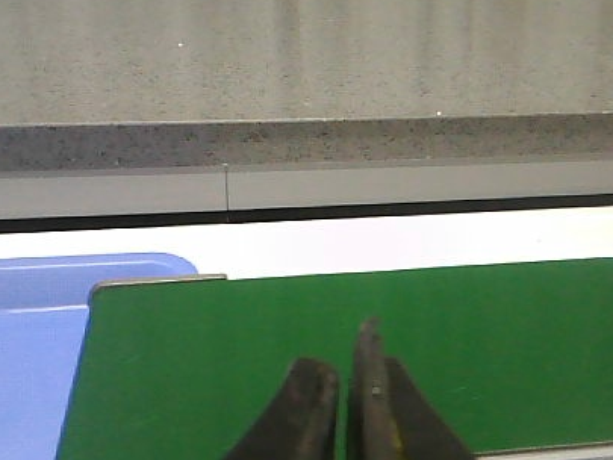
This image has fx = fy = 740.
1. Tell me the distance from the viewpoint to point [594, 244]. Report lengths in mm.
About 611 millimeters from the camera.
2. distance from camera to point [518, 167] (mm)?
Close to 634 millimeters.
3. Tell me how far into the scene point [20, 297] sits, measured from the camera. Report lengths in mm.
Its depth is about 534 millimeters.
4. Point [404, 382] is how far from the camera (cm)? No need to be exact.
That's 10 centimeters.
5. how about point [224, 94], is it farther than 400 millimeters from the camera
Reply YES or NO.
YES
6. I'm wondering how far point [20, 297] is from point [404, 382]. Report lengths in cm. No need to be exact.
Estimated: 48 centimeters.
